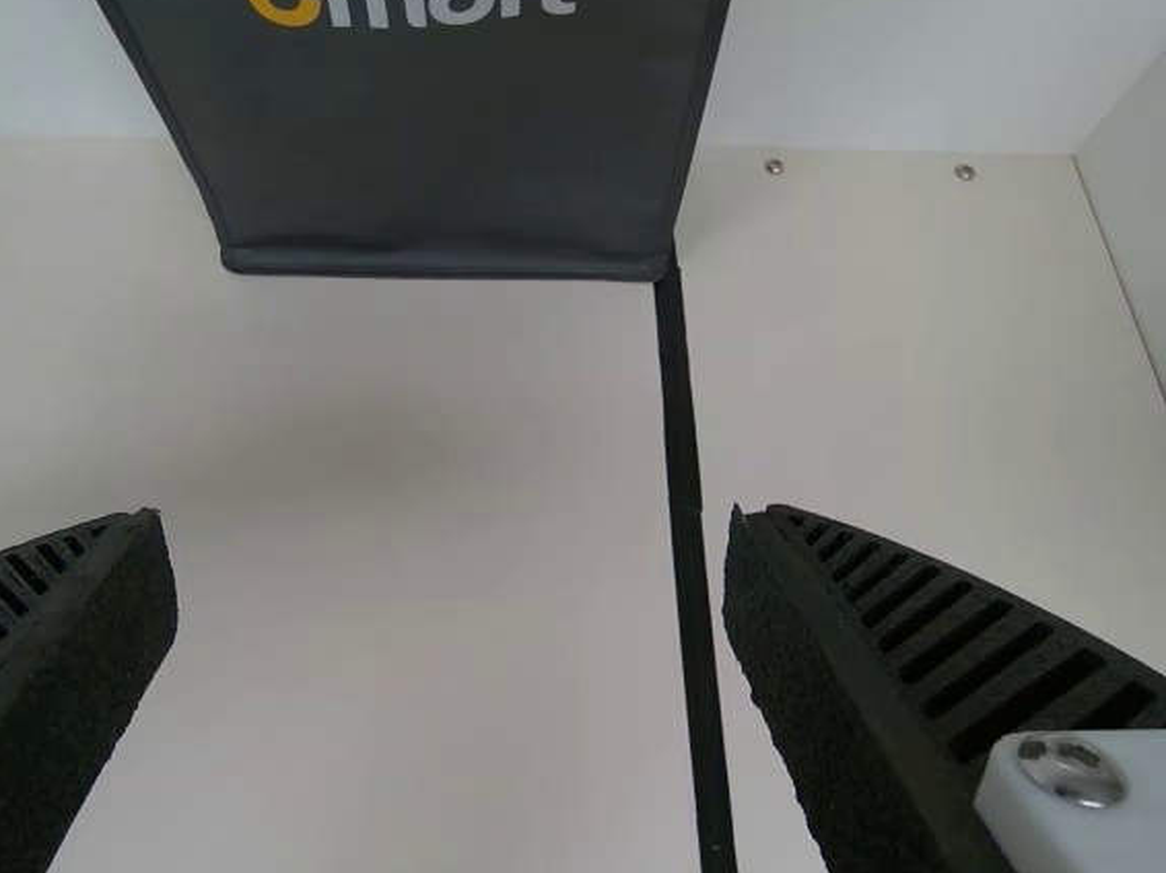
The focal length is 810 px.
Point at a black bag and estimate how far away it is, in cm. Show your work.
Pixel: (394, 130)
Edge pixels: (172, 132), (695, 132)
Size in the image = 695 − 172 = 523 px
Physical size ≈ 28.6 cm
Depth = focal length × physical size / size in the image = 810 × 28.6 / 523 = 44.3 cm
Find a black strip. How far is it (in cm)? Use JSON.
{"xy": [674, 355], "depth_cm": 51.4}
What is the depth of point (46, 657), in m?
0.082
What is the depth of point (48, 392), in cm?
49.6
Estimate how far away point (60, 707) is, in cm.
8.4
